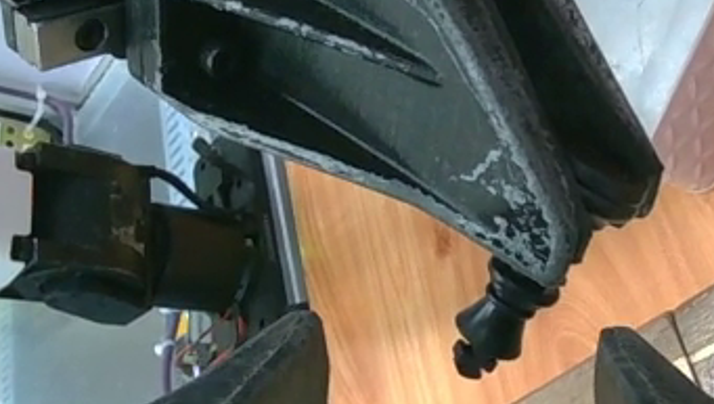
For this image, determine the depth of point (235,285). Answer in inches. around 22.3 in
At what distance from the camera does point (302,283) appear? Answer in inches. around 21.4 in
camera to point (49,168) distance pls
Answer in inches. around 19.5 in
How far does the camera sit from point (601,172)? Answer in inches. around 5.5 in
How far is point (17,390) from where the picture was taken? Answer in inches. around 35.6 in
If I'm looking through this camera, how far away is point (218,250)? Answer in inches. around 21.9 in
